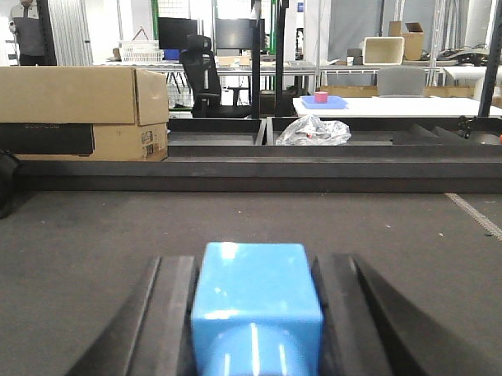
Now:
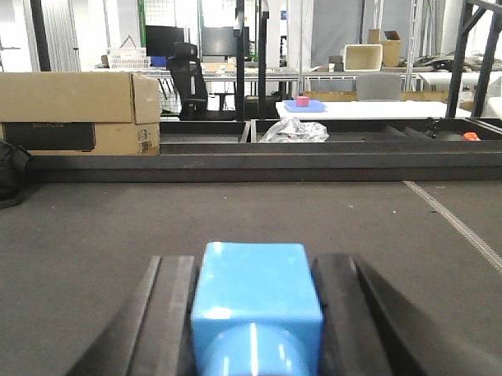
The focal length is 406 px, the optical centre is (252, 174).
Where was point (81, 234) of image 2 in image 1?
[70, 257]
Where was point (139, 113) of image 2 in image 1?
[143, 113]
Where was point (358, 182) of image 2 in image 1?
[392, 194]
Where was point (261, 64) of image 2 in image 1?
[278, 58]
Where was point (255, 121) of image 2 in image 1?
[271, 118]
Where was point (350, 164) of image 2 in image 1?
[383, 174]
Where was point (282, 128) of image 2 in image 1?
[301, 127]
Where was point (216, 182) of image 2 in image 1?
[229, 191]
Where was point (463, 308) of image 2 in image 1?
out of view
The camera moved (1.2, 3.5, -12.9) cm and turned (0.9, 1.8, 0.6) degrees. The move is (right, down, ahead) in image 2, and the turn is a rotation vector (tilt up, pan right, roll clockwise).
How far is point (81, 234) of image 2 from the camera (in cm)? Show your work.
Same point in image 1: (70, 257)
Lens distortion: small
With the camera's turn undone = (70, 257) rotated by (-0.9, -1.8, -0.6) degrees = (55, 267)
Disparity in y = 267 - 234 = 33 px
Pixels from centre = 267 - 174 = 93 px
Depth = (focal length * move down - pixels from centre * move ahead) / disparity = (406 * 3.5 - 93 * (-12.9)) / 33 = (1421 - (-1199.7)) / 33 = 2620.7 / 33 = 79.4 cm
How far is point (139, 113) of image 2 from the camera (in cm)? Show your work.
Same point in image 1: (143, 113)
Lens distortion: small
With the camera's turn undone = (143, 113) rotated by (-0.9, -1.8, -0.6) degrees = (129, 120)
Disparity in x = 129 - 139 = -10 px
Pixels from centre = 129 - 252 = -123 px
Depth = (focal length * move right - pixels from centre * move ahead) / disparity = (406 * 1.2 - (-123) * (-12.9)) / (-10) = (487.2 - 1586.7) / (-10) = -1099.5 / (-10) = 110.0 cm
